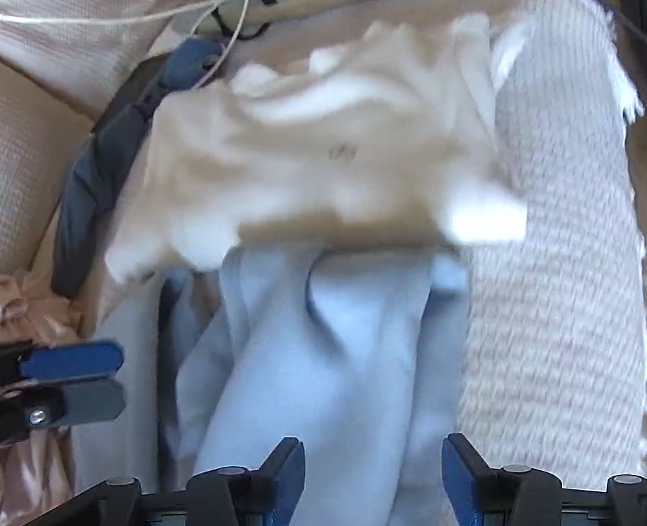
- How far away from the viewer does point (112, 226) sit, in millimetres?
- 516 mm
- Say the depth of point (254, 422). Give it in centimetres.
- 22.8 cm
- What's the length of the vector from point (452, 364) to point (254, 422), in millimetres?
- 100 mm
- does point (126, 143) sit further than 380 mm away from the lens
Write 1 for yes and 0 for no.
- 1
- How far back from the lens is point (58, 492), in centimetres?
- 38.1 cm
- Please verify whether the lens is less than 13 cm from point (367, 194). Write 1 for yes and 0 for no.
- 0
